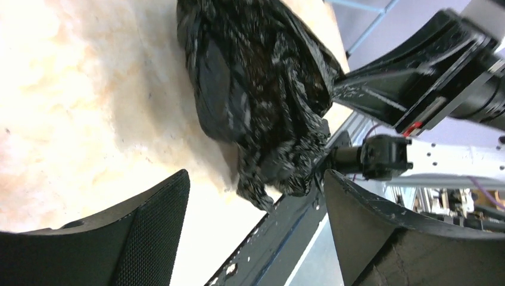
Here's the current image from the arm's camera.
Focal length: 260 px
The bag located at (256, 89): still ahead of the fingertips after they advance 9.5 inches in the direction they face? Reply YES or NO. NO
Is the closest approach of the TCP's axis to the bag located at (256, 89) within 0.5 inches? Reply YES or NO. NO
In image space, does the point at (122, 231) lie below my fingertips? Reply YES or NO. YES
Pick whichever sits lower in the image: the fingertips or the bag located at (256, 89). the fingertips
